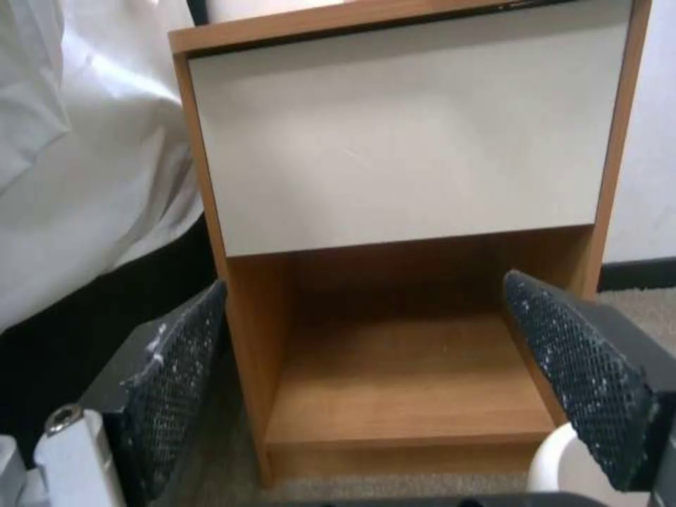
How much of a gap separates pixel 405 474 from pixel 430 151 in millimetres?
333

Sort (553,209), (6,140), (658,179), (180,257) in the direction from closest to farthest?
(6,140) < (553,209) < (180,257) < (658,179)

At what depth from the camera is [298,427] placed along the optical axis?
1.553 ft

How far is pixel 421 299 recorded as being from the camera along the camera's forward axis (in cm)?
64.8

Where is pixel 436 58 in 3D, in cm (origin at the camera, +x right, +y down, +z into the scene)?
(8.2, -12.7, 28.7)

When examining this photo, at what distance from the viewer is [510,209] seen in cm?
32.8

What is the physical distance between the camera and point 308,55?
0.959 feet

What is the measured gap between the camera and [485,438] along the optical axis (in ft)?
1.422

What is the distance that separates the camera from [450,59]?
286 mm

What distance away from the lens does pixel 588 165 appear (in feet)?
1.014

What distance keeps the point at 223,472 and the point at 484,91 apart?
498 millimetres

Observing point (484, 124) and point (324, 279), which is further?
point (324, 279)

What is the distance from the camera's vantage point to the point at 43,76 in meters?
0.171

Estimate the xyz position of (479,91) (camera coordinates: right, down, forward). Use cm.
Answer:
(12.1, -10.8, 29.4)

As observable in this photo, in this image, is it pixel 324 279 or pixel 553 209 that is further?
pixel 324 279

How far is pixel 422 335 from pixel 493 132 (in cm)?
32.6

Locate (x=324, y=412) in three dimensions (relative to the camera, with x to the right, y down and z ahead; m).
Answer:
(-0.020, 0.163, 0.486)

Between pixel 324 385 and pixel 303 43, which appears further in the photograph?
pixel 324 385

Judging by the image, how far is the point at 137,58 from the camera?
1.138 feet

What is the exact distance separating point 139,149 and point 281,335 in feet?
0.989

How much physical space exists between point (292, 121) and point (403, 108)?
0.100 m

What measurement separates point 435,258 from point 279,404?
0.362 m

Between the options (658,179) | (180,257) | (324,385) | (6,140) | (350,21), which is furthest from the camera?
(658,179)
